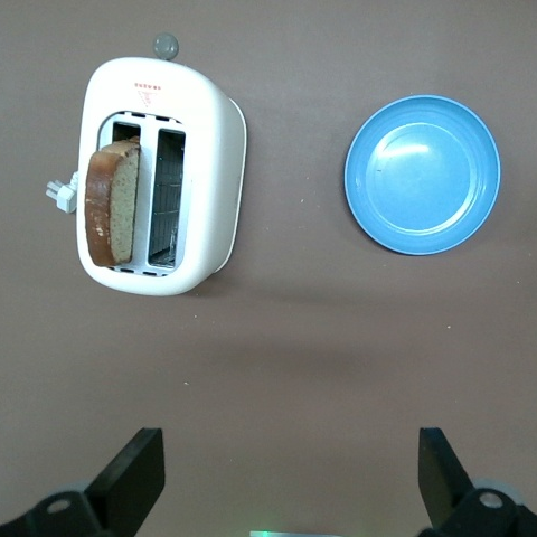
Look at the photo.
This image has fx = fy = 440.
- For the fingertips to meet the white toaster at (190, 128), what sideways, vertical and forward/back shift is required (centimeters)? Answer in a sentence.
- For the jaws to reach the white toaster, they need to travel 10.9 cm to the left, 17.4 cm up and 24.7 cm forward.
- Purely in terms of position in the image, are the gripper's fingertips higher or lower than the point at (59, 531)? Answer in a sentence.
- The gripper's fingertips are higher in the image.
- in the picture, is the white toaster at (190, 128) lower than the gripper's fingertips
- No.
